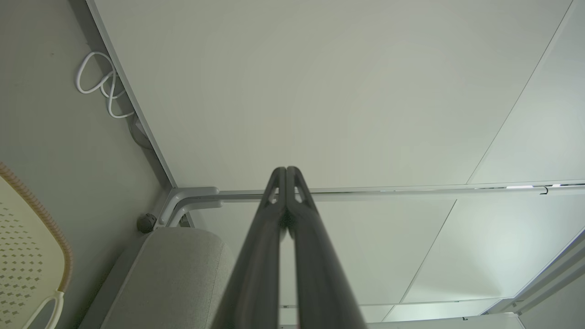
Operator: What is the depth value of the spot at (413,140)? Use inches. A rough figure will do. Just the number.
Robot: 30
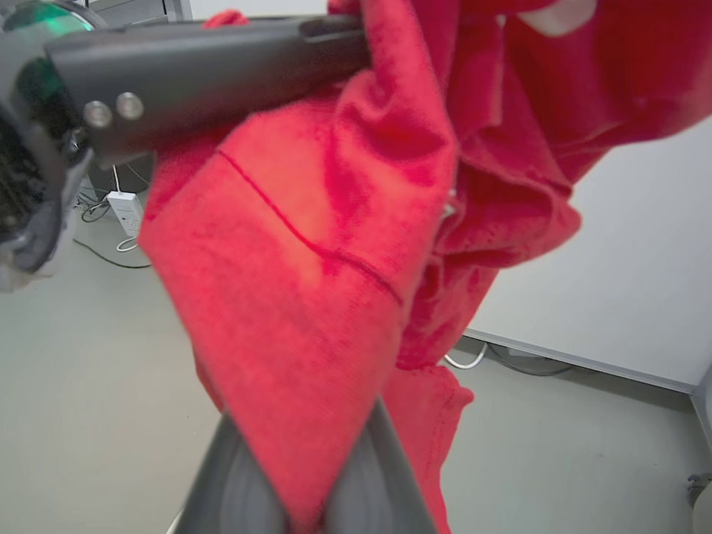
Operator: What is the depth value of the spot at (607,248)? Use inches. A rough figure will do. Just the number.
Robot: 23
